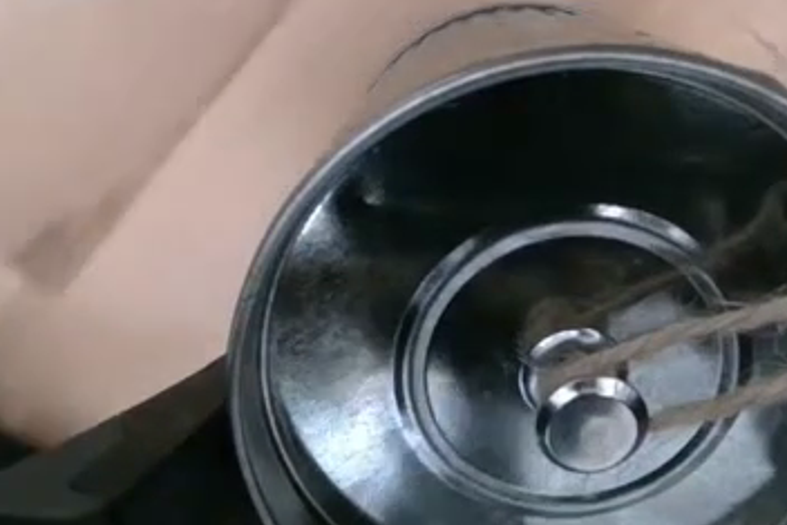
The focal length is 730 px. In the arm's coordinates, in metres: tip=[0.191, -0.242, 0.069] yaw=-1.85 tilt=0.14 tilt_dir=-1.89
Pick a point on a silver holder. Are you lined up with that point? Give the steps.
Silver holder: pixel (593, 427)
Where the gripper would land: (564, 363)
Error right in the picture ≈ -0.005 m (measured parallel to the ground, though from here the point appears right of the landing spot)
Error up in the picture ≈ 0.010 m (measured parallel to the ground, though from here the point appears below the landing spot)
Picture right, in the arm's axes = (cos(yaw), sin(yaw)) = (cos(-1.85), sin(-1.85)) = (-0.276, -0.961)
Picture up, in the arm's axes = (-sin(yaw), cos(yaw)) = (0.961, -0.276)
Move = error right × picture right + error up × picture up = -0.005 × (-0.276, -0.961) + 0.010 × (0.961, -0.276) = (0.011, 0.002) m
Target = tip + move = (0.191, -0.242) + (0.011, 0.002) = (0.202, -0.240) m
Distance to move = √(0.011² + 0.002²) = 0.011 m
Lined up (within 0.02 m)? 0.011 < 0.02, so yes
